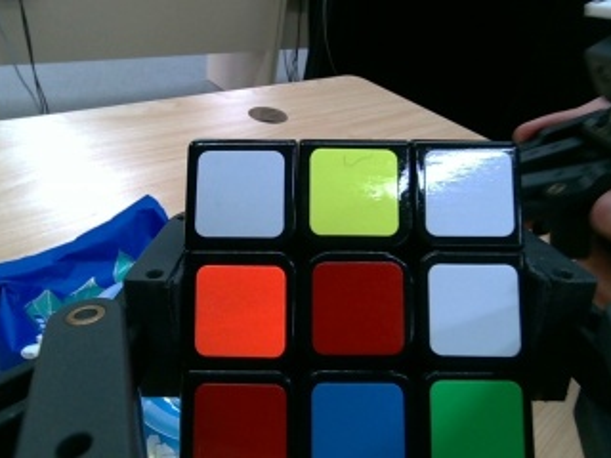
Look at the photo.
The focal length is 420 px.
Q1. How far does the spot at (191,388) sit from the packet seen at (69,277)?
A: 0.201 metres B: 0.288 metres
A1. A: 0.201 metres

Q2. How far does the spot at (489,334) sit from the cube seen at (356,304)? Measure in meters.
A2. 0.024 metres.

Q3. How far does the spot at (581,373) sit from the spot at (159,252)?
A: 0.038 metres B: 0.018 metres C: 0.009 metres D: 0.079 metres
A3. D: 0.079 metres

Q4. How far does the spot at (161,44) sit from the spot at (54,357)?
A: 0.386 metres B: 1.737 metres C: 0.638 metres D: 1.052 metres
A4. B: 1.737 metres

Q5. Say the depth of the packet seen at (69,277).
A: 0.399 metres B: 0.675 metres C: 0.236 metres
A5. C: 0.236 metres

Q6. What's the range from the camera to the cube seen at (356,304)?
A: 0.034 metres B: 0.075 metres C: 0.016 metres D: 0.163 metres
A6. B: 0.075 metres

